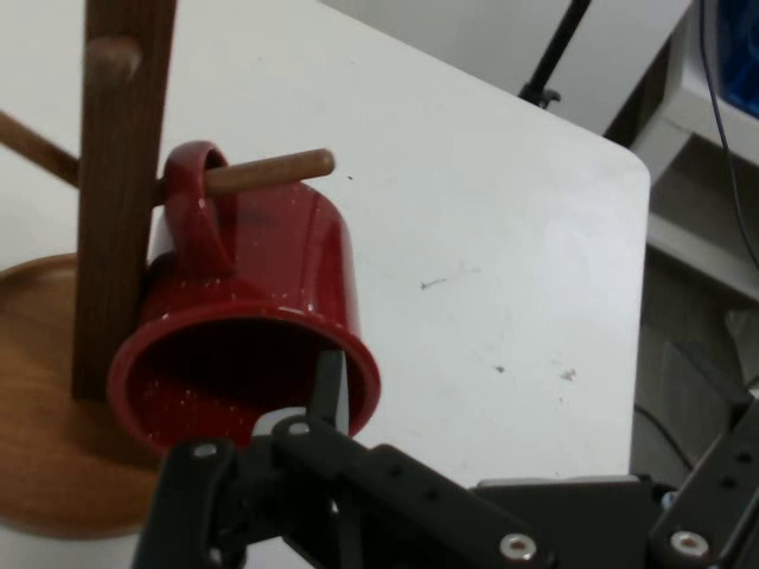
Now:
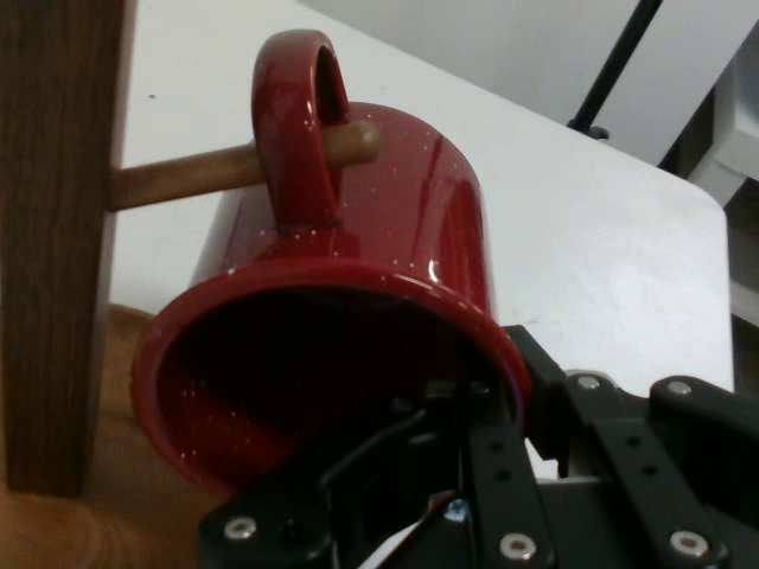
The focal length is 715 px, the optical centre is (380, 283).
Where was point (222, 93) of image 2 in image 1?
[213, 71]
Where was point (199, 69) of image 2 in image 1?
[192, 48]
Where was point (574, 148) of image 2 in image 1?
[522, 119]
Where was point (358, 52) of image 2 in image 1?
[333, 28]
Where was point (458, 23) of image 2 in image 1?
out of view
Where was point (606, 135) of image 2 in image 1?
[558, 97]
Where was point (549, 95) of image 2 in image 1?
[513, 55]
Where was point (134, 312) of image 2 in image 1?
hidden
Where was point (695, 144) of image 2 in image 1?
[654, 97]
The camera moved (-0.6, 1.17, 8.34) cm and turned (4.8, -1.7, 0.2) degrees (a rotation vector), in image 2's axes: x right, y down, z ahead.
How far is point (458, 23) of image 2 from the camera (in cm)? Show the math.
Match in image 1: out of view, so can't triangulate
Depth ≈ 87.1 cm
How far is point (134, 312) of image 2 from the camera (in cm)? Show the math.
Match in image 1: hidden, so can't triangulate
Depth ≈ 31.5 cm
